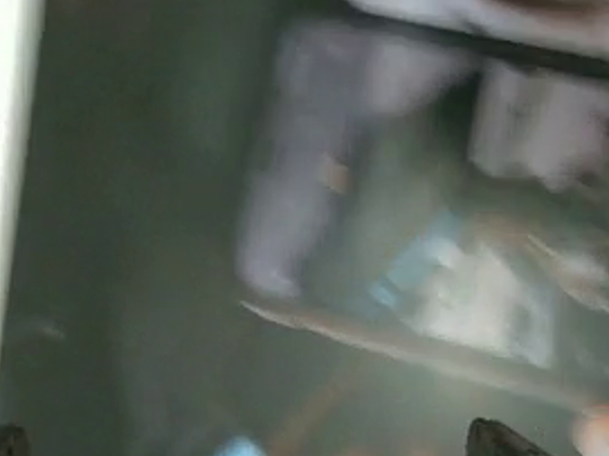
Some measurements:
Question: From the camera, how far is point 7,360 (centimetres)? Format: JSON
Answer: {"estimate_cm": 25.0}

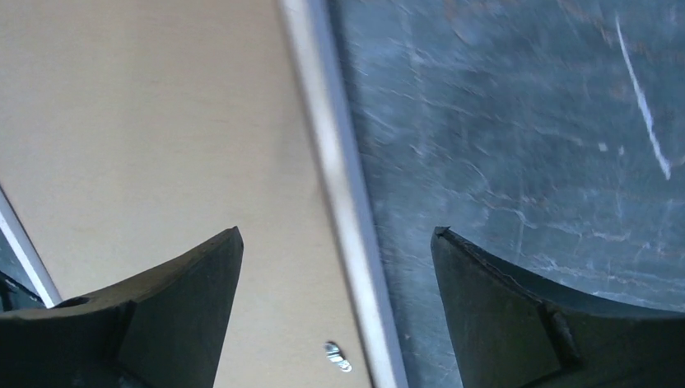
Question: From the camera, how far is point 210,91 (centimetres)? Format: JSON
Answer: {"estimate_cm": 20.8}

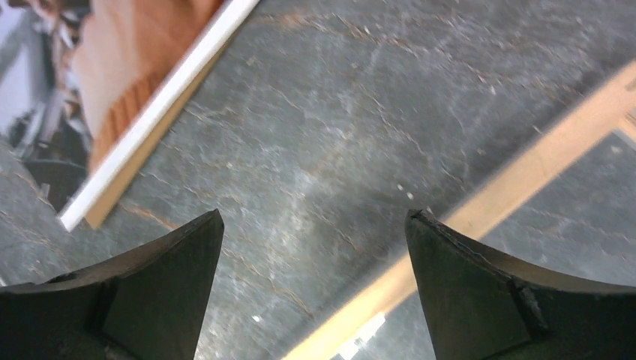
Question: From the camera, how far is point 351,197 (centimetres)? Format: JSON
Answer: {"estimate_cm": 20.0}

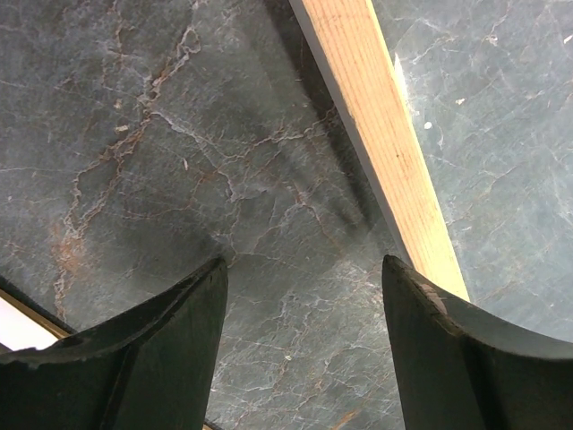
Question: From the camera, how far is point 51,170 (centimetres)? Format: JSON
Answer: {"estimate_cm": 12.6}

